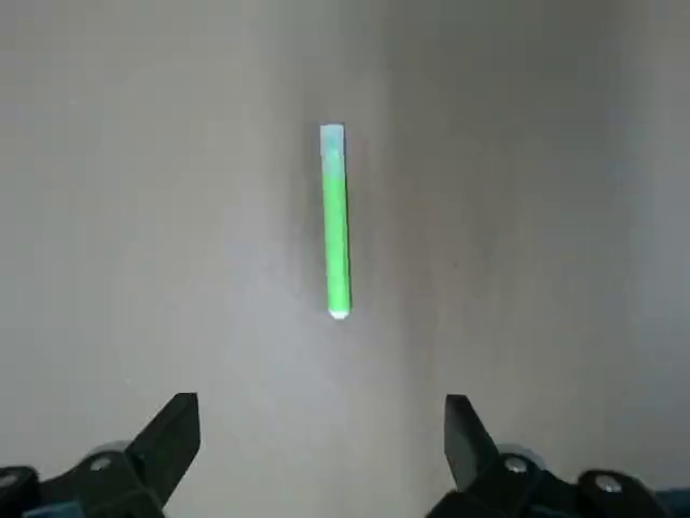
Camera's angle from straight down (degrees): 12 degrees
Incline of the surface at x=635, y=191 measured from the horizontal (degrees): 0 degrees
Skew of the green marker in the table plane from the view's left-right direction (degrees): 88 degrees
